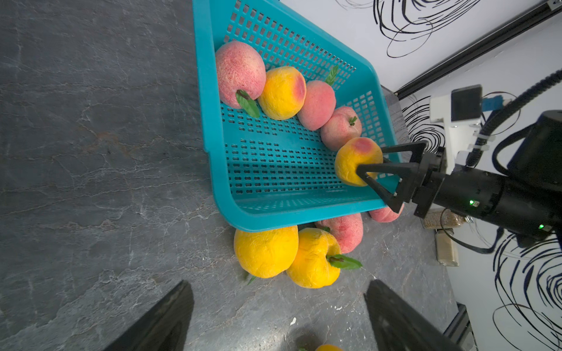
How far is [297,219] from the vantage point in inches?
7.21

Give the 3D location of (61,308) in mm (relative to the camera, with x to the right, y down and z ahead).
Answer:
(-175, 98, 157)

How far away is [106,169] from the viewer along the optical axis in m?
0.195

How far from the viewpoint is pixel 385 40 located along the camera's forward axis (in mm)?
566

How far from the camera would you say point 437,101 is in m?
0.229

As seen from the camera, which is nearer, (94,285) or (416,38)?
(94,285)

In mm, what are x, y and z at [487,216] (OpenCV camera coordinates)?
(250, 44, 235)

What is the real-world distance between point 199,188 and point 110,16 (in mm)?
215

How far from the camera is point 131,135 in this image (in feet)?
0.703

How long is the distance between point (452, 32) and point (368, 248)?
0.652 meters

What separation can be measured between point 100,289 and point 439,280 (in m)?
0.776

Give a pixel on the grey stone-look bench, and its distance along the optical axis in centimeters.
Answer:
(90, 152), 19.1 centimeters

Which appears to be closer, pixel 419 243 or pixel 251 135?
pixel 251 135

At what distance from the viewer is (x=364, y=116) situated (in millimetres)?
397

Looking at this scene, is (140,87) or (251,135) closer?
(140,87)

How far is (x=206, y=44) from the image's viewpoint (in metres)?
0.173

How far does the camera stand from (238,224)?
0.488 ft

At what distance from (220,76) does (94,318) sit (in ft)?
0.812
